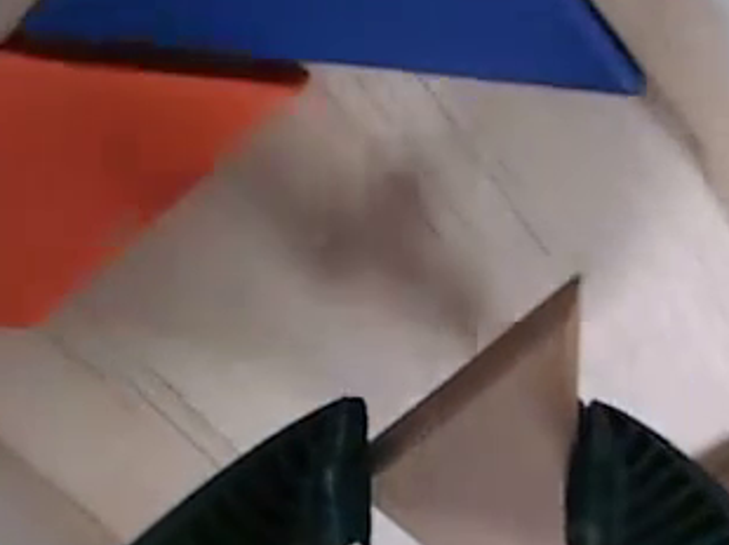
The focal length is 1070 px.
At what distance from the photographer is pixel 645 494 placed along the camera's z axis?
107mm

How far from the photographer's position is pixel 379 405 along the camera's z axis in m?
0.15

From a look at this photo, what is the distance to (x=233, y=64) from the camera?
0.12m

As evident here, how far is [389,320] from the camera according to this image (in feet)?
0.47

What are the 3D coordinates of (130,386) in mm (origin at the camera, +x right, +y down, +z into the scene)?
(-33, 16, 152)

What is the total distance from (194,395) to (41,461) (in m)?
0.03

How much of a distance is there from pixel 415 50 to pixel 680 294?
4.9cm

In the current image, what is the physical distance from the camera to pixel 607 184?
0.13 meters

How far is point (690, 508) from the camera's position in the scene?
104 millimetres

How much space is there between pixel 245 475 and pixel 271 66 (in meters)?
0.05

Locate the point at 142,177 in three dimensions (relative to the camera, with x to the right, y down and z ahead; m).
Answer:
(-0.027, -0.011, 0.130)

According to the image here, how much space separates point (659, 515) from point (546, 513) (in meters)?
0.02

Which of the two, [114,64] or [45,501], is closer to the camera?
[114,64]

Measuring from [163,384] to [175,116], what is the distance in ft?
0.14

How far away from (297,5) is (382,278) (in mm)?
39

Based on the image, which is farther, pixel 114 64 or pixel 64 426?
pixel 64 426

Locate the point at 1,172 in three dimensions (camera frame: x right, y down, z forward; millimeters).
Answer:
(-43, -12, 130)

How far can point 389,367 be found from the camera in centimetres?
14.7

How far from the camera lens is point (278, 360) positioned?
14.9 cm

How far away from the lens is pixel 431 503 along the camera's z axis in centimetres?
11.9

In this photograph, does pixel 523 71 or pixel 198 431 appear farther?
pixel 198 431
